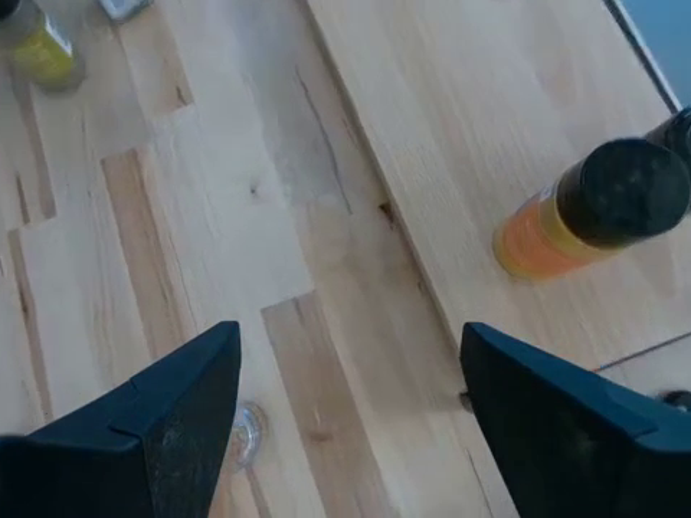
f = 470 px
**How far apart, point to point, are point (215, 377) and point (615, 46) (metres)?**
0.37 m.

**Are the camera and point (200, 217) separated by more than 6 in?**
Yes.

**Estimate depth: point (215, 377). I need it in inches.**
3 in.

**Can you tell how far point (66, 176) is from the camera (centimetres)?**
36 cm.

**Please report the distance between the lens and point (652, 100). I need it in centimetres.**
33 cm.

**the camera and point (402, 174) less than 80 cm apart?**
Yes.

